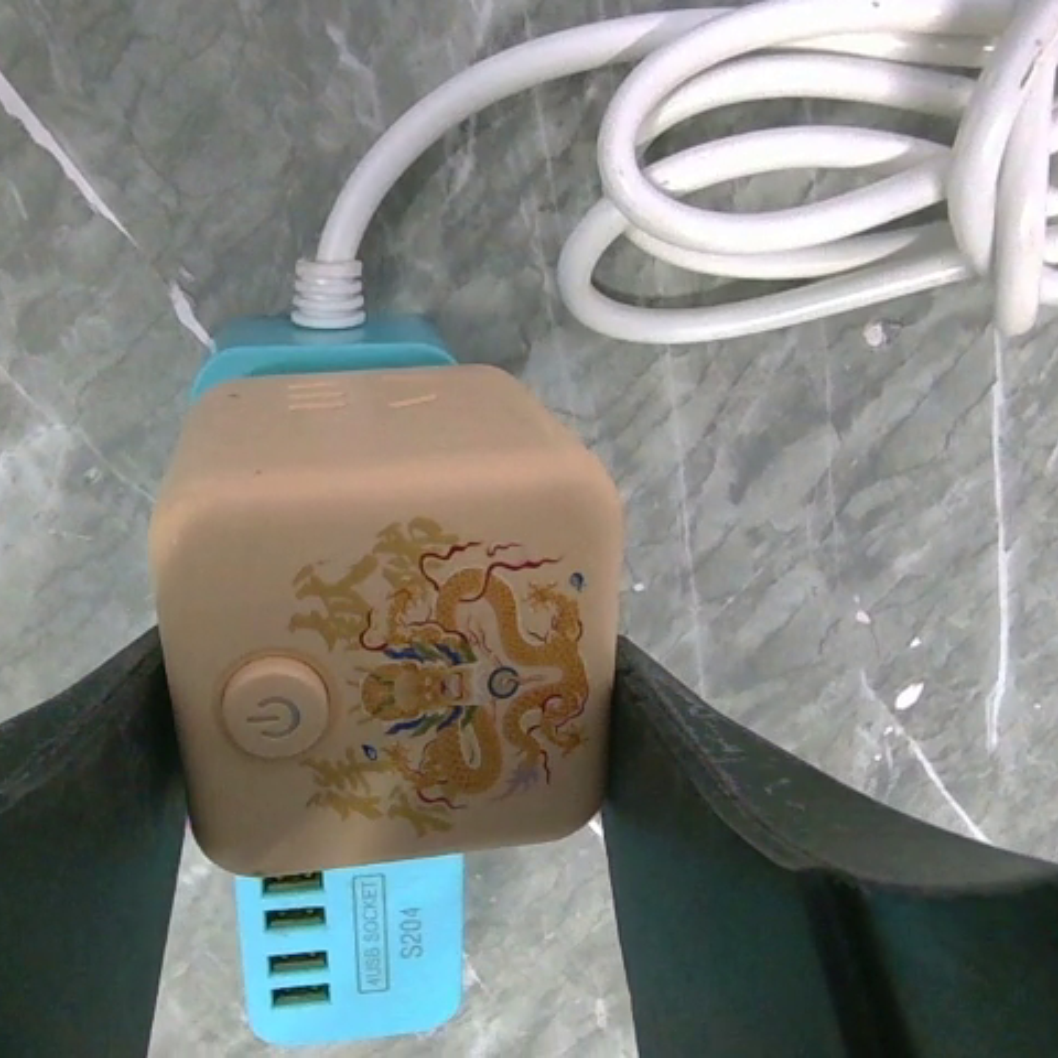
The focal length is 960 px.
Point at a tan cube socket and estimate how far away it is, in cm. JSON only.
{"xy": [386, 530], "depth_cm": 11.0}
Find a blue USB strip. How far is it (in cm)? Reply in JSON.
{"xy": [347, 931], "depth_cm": 20.5}
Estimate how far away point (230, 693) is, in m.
0.113
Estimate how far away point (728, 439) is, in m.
0.210
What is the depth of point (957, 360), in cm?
21.1
